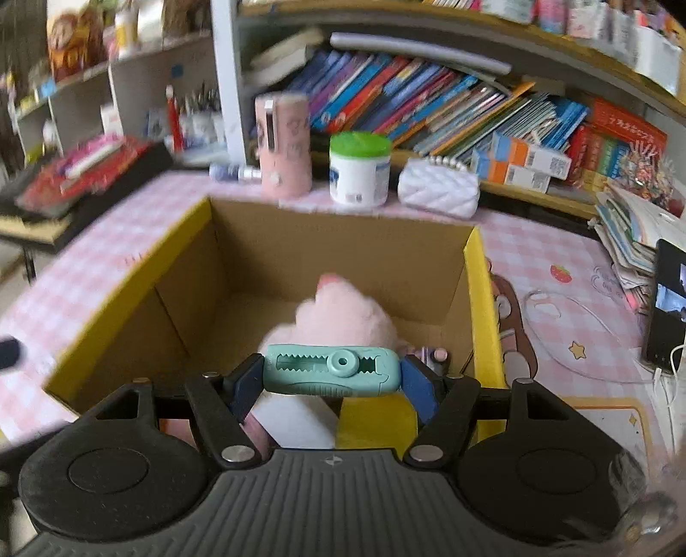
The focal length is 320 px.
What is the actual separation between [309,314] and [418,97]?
0.47 m

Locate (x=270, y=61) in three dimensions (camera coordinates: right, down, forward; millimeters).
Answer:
(-109, -410, 476)

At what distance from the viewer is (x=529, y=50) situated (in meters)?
0.38

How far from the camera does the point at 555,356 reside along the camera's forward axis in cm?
27.4

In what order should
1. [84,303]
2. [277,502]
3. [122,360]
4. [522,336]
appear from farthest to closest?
[84,303], [522,336], [122,360], [277,502]

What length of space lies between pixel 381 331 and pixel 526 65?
0.59 m

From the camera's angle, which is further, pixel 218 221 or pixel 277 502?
pixel 218 221

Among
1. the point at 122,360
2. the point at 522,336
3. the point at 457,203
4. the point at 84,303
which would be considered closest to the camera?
the point at 122,360

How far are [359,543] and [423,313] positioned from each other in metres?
0.28

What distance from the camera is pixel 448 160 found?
0.52 meters

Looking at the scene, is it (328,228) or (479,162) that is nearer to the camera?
(328,228)

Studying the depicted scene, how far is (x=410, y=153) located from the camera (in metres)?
0.56

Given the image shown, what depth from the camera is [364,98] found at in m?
0.51

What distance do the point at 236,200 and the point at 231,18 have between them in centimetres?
40.4

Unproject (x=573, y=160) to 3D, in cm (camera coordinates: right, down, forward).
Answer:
(46.5, -23.9, 44.8)

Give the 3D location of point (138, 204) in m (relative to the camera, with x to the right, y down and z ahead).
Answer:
(-0.376, -0.158, 0.532)

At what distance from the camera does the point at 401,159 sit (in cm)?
51.7

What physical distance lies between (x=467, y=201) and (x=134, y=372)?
459 mm

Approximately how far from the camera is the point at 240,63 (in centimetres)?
47.5

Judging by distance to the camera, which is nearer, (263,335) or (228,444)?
(228,444)

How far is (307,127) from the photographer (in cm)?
45.5

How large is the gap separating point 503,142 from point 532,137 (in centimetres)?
8.3

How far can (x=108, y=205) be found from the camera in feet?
1.69
